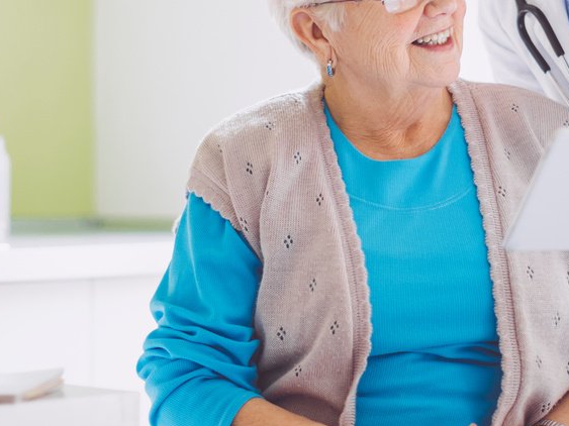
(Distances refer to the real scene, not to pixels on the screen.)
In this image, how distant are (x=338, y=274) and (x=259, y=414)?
17cm

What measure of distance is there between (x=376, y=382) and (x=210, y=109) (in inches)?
60.7

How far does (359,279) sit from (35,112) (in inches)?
67.7

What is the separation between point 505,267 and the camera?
1456 millimetres

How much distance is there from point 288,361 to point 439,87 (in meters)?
0.37

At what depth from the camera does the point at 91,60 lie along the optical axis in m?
3.13

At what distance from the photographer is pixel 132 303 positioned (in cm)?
240

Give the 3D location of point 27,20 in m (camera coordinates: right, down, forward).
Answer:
(-0.58, -0.44, 2.97)

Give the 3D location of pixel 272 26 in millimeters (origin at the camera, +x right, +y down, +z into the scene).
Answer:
(-26, -400, 2793)

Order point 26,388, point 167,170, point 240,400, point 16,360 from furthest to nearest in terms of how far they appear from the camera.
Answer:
point 167,170 > point 16,360 > point 240,400 > point 26,388

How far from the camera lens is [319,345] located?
1446 millimetres

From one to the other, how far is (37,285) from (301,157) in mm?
859

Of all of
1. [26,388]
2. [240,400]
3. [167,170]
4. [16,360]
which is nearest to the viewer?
[26,388]

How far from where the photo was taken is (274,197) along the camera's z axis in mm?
1491

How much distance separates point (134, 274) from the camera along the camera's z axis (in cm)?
237

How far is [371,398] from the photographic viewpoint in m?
1.45

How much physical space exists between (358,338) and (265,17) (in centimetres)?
148

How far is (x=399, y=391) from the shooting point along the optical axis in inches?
57.1

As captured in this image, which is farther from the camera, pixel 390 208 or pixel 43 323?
pixel 43 323

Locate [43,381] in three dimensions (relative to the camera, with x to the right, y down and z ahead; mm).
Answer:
(-208, 145, 1157)

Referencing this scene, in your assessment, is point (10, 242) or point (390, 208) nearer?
point (390, 208)

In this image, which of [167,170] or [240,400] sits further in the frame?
[167,170]

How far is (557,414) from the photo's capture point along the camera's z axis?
1.43 meters
